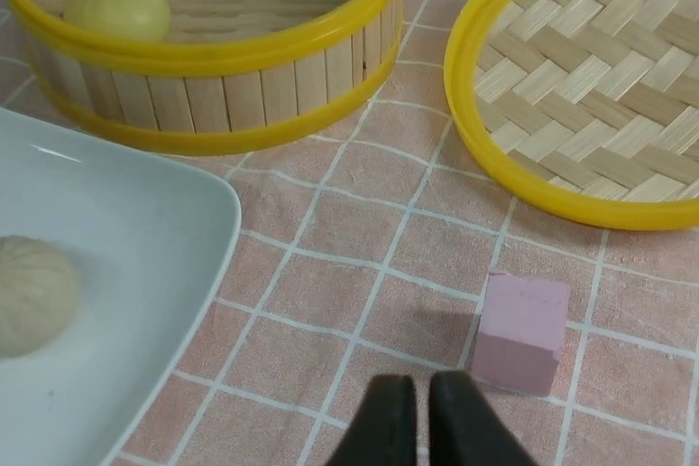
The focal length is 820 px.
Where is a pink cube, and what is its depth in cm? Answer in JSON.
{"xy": [519, 342], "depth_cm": 32.3}
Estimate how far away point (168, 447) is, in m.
0.329
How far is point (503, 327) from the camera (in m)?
0.327
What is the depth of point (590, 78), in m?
0.462
